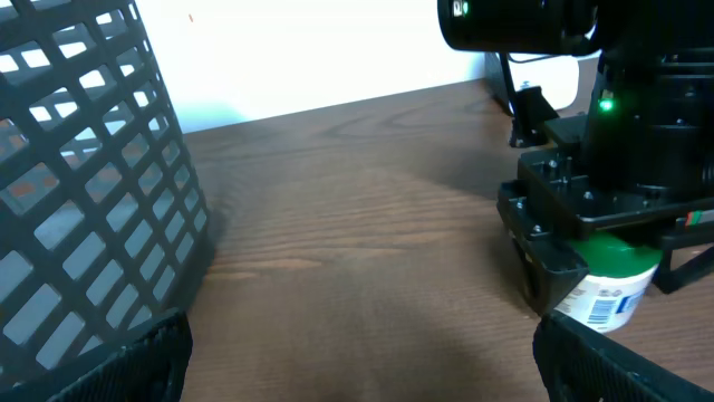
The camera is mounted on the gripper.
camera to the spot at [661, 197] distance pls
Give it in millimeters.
Estimated at 155 millimeters.
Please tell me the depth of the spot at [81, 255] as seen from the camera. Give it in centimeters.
18.9 centimeters.
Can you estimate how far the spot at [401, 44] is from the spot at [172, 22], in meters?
Estimated: 0.329 meters.
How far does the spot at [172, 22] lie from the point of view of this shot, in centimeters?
Roughly 50.5 centimeters from the viewpoint.
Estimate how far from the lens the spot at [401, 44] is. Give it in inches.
The depth is 21.4 inches.
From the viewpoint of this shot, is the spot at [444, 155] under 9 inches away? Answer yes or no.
no
